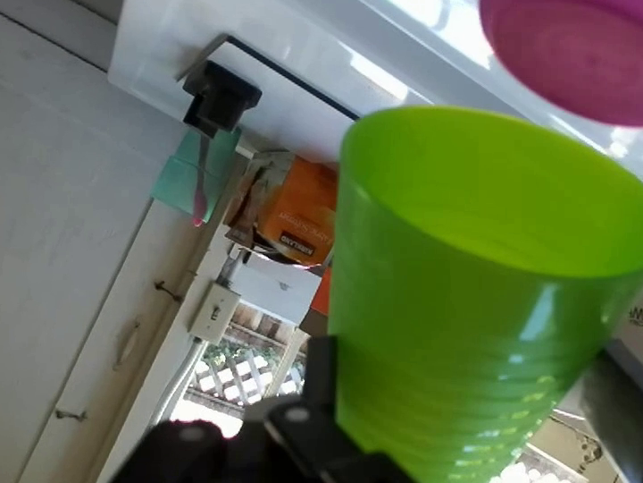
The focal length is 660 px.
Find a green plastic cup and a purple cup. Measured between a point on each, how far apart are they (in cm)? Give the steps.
Green plastic cup: pixel (504, 235), depth ~ 18.1 cm
Purple cup: pixel (635, 47), depth ~ 12.6 cm
Gap across the image ~ 3.3 cm
Depth gap = 18.1 - 12.6 = 5.5 cm
Straight-line distance = sqrt(gap across the image**2 + depth gap**2) = sqrt(3.3**2 + 5.5**2) = 6.4 cm
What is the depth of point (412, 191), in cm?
17.2
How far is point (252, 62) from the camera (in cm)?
56.5
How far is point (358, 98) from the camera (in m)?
0.546
